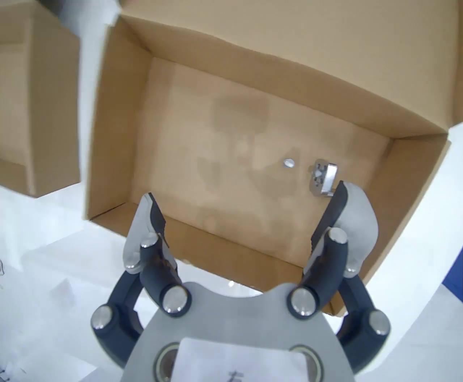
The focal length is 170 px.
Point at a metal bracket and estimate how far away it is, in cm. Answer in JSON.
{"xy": [323, 177], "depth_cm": 19.7}
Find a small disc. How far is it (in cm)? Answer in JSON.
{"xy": [288, 162], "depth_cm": 21.4}
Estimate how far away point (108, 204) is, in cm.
21.0
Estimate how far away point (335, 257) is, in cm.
7.2
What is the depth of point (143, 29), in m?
0.15
